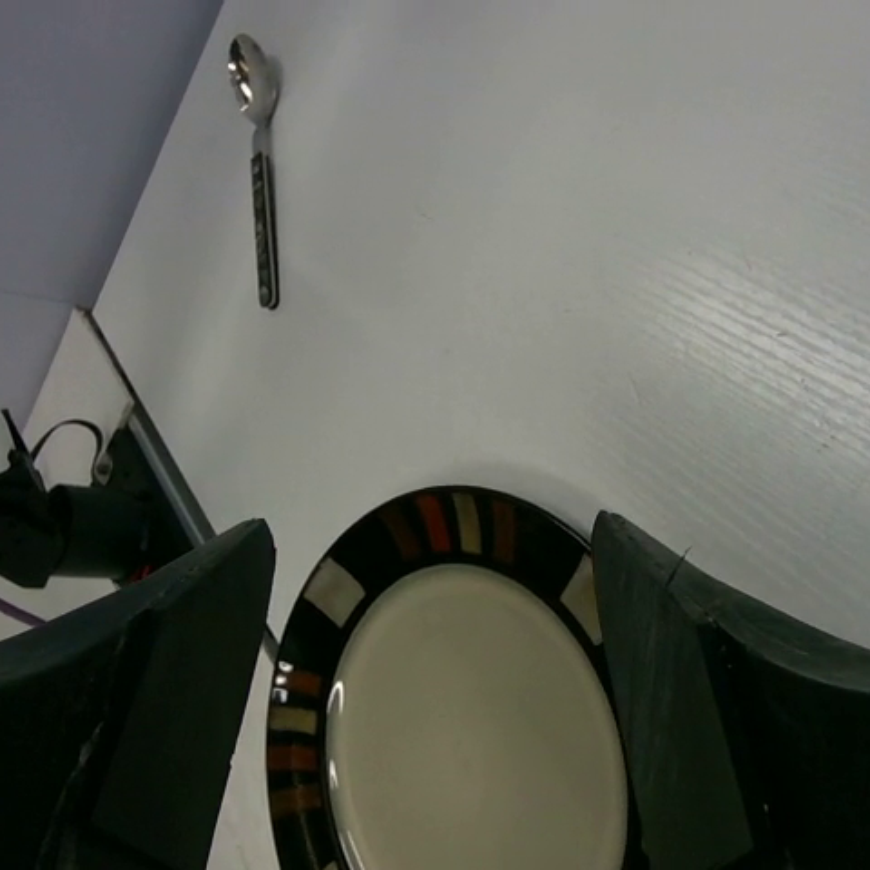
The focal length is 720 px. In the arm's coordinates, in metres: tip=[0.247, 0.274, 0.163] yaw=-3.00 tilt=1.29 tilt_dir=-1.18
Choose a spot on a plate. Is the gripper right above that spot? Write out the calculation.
Plate: at (443, 733)
Where the gripper would land: (699, 585)
Gap right in the picture ~ -0.117 m
Gap up in the picture ~ -0.051 m
Picture right, in the arm's axes = (cos(yaw), sin(yaw)) = (cos(-3.00), sin(-3.00)) = (-0.990, -0.141)
Picture up, in the arm's axes = (-sin(yaw), cos(yaw)) = (0.141, -0.990)
Move = gap right * picture right + gap up * picture up = -0.117 * (-0.990, -0.141) + (-0.051) * (0.141, -0.990) = (0.109, 0.067) m
New position = tip + move = (0.247, 0.274) + (0.109, 0.067) = (0.356, 0.341) m
Distance to move = sqrt(0.109**2 + 0.067**2) = 0.128 m
Lined up (within 0.02 m)? 0.128 >= 0.02, so no
